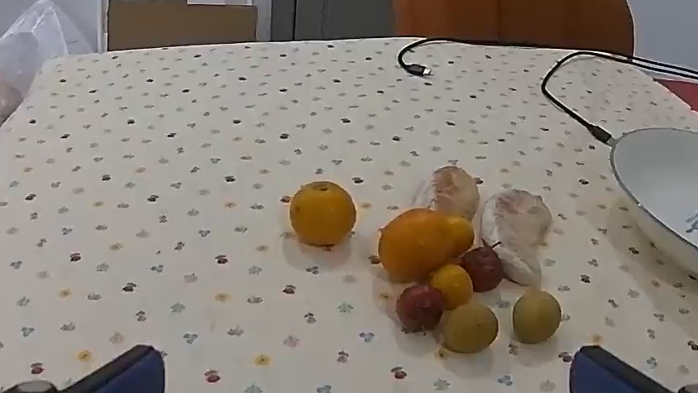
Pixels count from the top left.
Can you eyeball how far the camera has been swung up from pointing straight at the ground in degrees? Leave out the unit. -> 57
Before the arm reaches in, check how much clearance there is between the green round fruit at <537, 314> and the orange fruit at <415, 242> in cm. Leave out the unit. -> 4.6
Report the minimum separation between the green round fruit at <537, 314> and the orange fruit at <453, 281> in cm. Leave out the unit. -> 2.5
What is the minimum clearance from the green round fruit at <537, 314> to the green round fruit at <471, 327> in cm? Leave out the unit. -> 1.5
